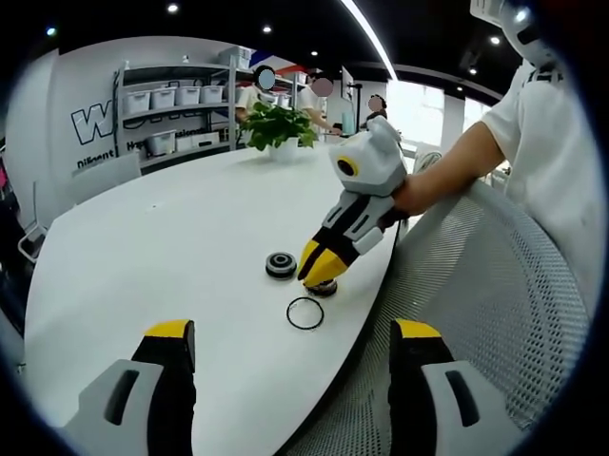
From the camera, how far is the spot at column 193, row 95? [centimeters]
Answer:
166.9 centimeters
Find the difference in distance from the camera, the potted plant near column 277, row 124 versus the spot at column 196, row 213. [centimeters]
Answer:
37.5 centimeters
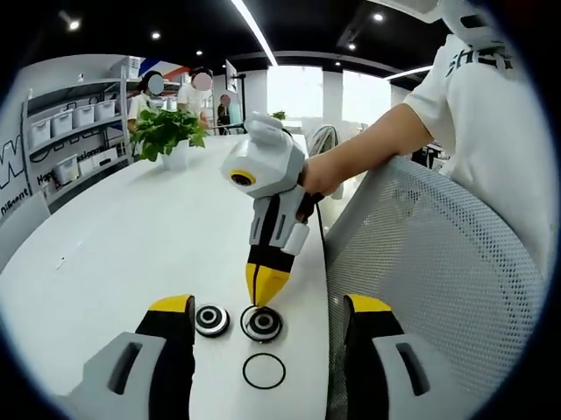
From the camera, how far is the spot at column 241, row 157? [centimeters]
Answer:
16.6 centimeters
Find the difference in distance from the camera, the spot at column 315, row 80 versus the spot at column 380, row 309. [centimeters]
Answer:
436.8 centimeters
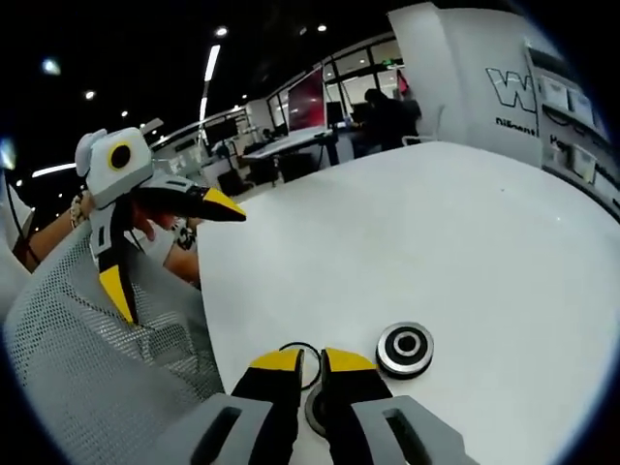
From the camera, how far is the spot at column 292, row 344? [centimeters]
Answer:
16.1 centimeters
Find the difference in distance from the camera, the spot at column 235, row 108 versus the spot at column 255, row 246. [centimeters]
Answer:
343.8 centimeters
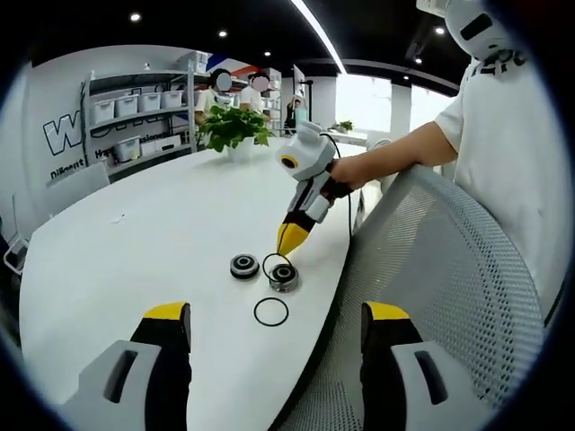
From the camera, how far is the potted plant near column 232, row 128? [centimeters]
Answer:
81.1 centimeters
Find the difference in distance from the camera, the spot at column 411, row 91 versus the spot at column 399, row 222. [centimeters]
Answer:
336.5 centimeters
